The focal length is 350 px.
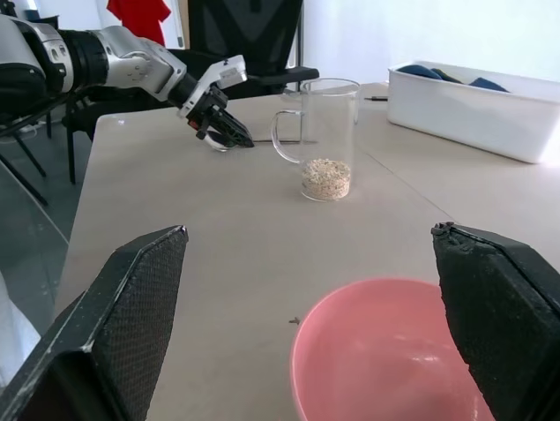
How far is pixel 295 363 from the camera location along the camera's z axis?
16.9cm

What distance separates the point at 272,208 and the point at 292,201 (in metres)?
0.03

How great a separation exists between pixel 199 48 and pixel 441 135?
0.93 m

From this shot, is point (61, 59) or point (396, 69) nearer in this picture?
point (61, 59)

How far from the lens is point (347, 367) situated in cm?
21.4

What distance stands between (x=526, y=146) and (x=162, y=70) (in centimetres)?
47.6

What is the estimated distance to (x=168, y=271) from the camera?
85 millimetres

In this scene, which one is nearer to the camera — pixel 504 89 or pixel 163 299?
pixel 163 299

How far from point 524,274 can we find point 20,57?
394mm

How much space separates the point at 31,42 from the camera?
0.32 m

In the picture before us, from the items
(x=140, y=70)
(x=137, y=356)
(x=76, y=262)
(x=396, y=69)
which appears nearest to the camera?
(x=137, y=356)

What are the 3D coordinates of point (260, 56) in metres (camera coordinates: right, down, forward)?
(-0.061, -0.484, 1.088)

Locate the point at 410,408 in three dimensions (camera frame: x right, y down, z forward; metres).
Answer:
(0.075, 0.113, 0.199)

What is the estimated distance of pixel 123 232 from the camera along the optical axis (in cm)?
35.3

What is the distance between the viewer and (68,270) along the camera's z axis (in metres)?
0.31

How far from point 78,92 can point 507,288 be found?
0.44 metres

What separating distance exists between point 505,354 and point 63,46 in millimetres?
425

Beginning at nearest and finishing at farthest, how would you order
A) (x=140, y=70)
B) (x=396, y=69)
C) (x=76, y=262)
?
(x=76, y=262) < (x=140, y=70) < (x=396, y=69)

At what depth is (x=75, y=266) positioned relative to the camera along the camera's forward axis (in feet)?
1.03

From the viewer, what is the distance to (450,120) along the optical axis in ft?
1.67

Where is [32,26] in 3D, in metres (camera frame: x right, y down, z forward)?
(-0.236, -0.175, 0.324)

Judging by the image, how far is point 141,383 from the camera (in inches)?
2.66

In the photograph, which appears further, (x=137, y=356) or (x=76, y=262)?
(x=76, y=262)
